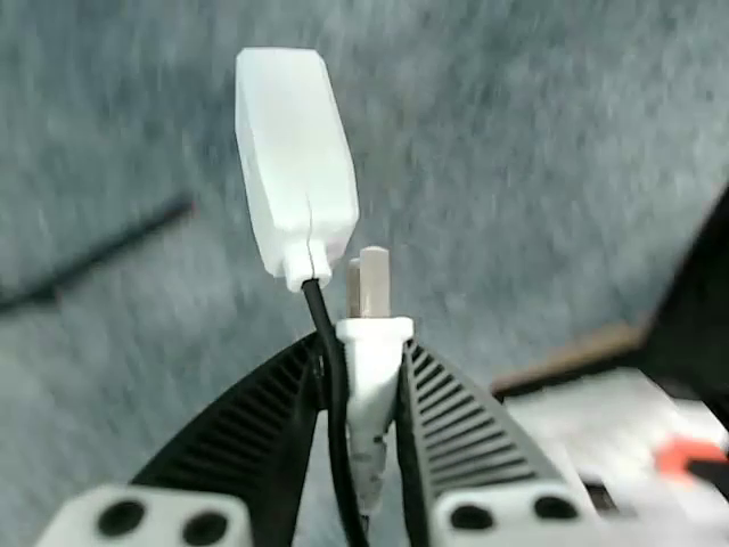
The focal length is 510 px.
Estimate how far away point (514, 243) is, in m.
0.175
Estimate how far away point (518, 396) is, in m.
0.208
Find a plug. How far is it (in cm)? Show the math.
Location: (297, 165)
Endpoints: (277, 48), (316, 279)
Apparent size = sqrt((316 - 277)**2 + (279 - 48)**2) = 234 px
Physical size ~ 5.9 cm
Distance from the camera = focal length * physical size / apparent size = 510 * 5.9 / 234 = 12.9 cm
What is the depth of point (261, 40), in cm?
14.3
